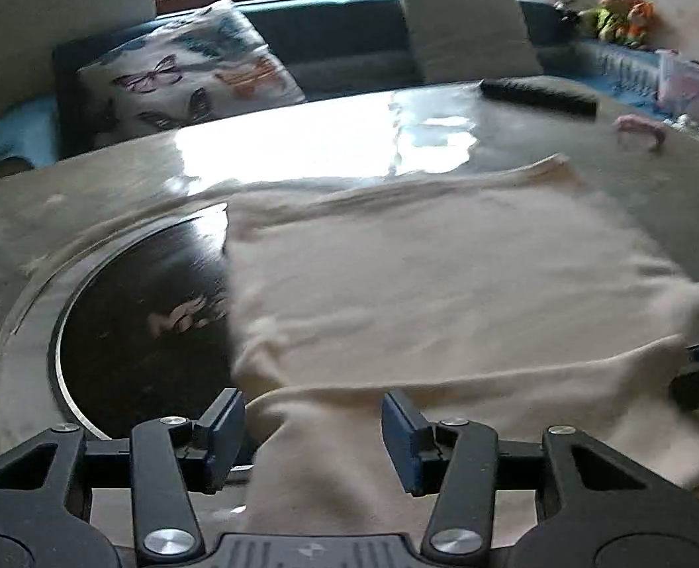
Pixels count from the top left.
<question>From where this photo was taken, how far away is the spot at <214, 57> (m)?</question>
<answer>approximately 1.442 m</answer>
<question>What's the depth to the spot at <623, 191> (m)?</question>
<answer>approximately 0.387 m</answer>
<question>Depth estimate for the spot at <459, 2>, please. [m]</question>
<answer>approximately 1.781 m</answer>
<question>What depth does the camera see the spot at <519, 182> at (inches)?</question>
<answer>approximately 15.3 in</answer>
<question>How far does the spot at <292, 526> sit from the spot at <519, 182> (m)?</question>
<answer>approximately 0.329 m</answer>
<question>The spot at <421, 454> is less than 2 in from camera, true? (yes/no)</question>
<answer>no</answer>
